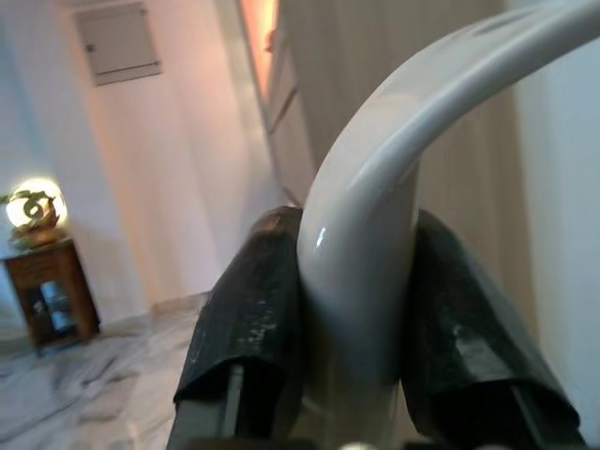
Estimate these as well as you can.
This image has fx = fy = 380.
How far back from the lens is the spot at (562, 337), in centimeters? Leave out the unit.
79.2
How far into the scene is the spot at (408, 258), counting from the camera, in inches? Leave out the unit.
2.5
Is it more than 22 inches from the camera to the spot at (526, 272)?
yes
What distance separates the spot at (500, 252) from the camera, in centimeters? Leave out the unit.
83.6
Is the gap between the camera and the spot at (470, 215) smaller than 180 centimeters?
yes
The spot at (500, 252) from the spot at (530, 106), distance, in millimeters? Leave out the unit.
310
